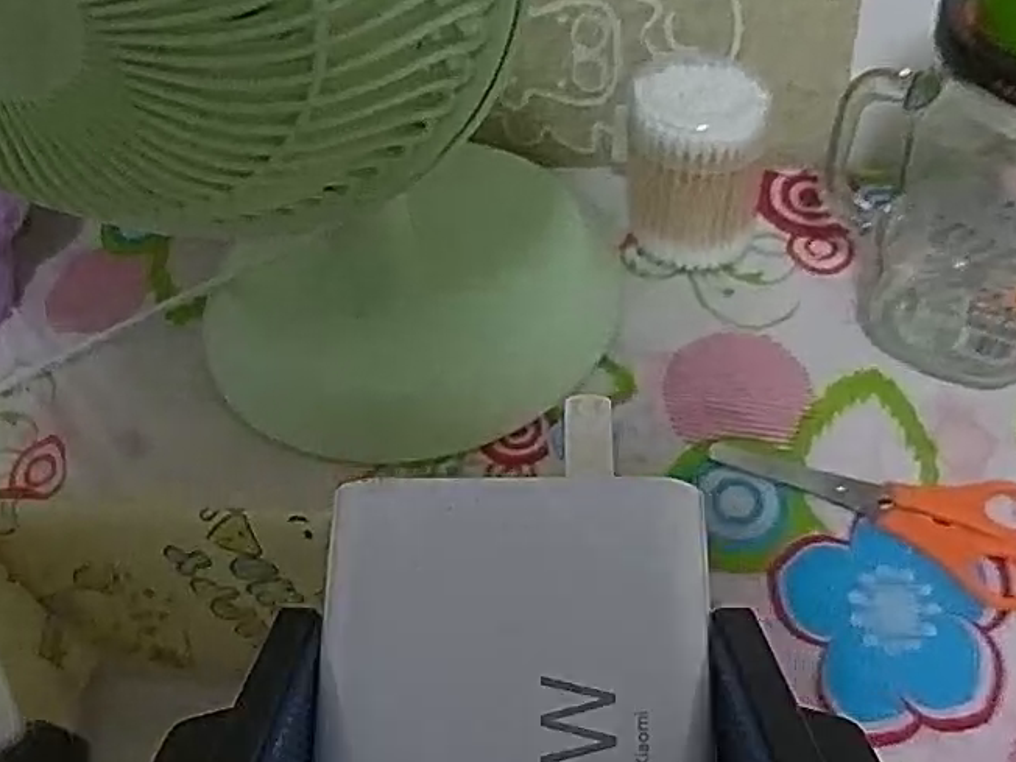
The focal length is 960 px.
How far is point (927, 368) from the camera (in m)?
0.347
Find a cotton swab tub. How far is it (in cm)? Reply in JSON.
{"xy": [695, 165], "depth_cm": 35.7}
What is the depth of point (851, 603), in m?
0.294
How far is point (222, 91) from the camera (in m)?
0.183
